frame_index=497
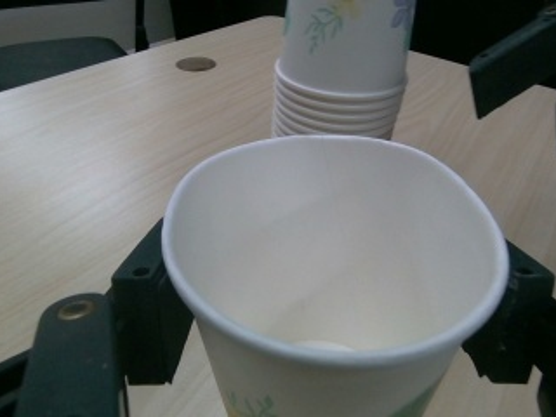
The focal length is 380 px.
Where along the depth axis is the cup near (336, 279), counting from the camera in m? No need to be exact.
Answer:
0.11
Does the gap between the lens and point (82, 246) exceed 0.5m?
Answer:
nope
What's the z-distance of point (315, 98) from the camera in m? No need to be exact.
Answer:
0.19
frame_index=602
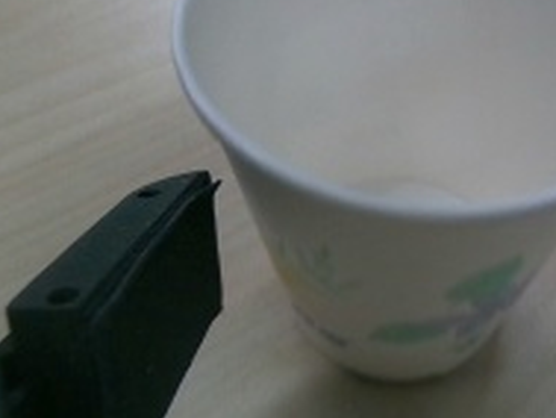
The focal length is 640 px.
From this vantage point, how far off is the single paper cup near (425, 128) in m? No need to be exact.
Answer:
0.15
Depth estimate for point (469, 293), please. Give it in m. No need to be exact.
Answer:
0.10
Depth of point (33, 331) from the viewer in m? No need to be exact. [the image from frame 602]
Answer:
0.07
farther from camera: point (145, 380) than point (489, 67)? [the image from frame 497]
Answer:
nope
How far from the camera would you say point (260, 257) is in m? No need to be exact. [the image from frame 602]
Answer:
0.16
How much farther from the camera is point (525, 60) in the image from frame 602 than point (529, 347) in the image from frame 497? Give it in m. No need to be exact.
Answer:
0.05
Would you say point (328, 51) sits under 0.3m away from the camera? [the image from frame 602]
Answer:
yep
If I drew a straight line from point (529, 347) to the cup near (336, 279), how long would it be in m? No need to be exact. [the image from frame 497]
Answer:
0.05
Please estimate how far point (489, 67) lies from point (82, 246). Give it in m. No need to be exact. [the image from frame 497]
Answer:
0.24
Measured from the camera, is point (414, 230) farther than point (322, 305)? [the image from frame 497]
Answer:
nope
